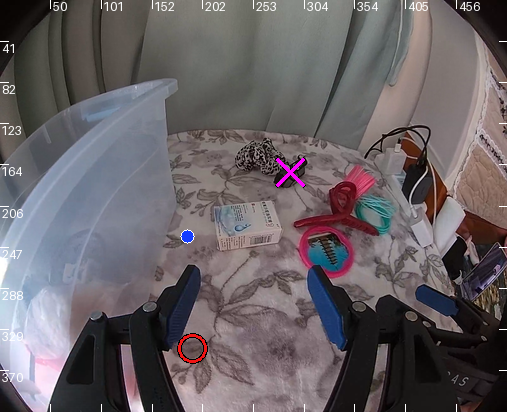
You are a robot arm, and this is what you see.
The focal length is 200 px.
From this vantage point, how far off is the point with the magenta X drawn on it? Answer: Measured from the camera, the point with the magenta X drawn on it is 278 millimetres away.
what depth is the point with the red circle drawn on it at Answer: By my estimate, the point with the red circle drawn on it is 144 millimetres from the camera.
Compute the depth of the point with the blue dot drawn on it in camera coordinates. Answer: Relative to the camera, the point with the blue dot drawn on it sits at a depth of 225 millimetres.
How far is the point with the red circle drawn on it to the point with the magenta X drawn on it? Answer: A straight line from the point with the red circle drawn on it to the point with the magenta X drawn on it would be 256 millimetres long.
